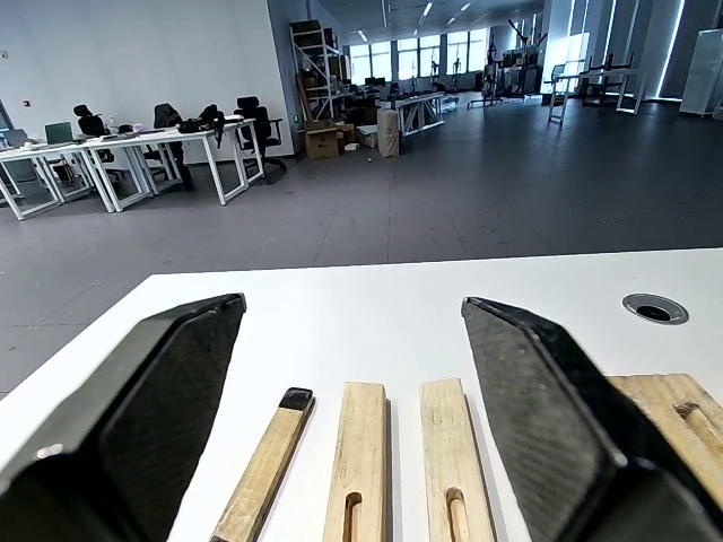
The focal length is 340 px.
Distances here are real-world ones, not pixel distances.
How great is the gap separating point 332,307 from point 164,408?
1.257ft

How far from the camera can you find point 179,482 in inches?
2.58

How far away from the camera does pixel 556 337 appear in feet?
0.21

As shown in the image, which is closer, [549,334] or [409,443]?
[549,334]

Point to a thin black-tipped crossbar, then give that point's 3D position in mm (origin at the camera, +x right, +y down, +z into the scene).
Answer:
(267, 462), at (-72, 131, 259)

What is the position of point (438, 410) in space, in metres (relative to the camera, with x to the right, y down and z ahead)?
(0.060, 0.096, 0.271)

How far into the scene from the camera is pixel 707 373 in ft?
0.98

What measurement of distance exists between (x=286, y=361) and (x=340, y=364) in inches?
2.38

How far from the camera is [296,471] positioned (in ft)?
0.86

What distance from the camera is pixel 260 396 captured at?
32.9 centimetres

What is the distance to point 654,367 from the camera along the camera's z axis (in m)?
0.31

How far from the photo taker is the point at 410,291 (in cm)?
45.7

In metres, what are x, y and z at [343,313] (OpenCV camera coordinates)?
(-0.024, 0.031, 0.432)

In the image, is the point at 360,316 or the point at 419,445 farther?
the point at 360,316

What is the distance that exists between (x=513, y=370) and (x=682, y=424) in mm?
260

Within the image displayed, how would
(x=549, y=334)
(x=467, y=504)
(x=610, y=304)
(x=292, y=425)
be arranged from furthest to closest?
(x=610, y=304)
(x=292, y=425)
(x=467, y=504)
(x=549, y=334)

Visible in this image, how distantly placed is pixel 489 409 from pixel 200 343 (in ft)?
0.23

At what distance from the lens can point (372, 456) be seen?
0.24 meters
